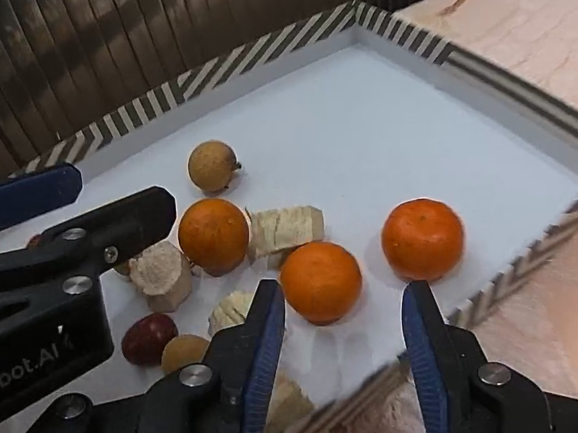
Q: Which side edge of the frame is the pale fruit chunk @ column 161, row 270 closest to: left or right?
A: Left.
Q: Gust hitting the pale fruit chunk on its outward-facing side: would it move right or left in the photo?
A: Right.
Q: If someone viewed this photo upside down, would the pale rough fruit @ column 211, row 164 look lower than the pale fruit chunk to them?
A: Yes.
